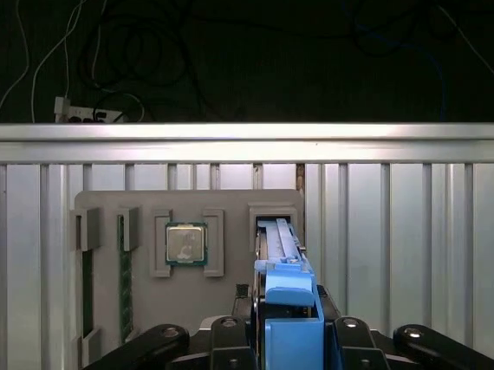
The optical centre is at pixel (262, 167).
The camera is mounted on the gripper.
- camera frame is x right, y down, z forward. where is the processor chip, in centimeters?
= (-6.6, 6.2, 29.9)
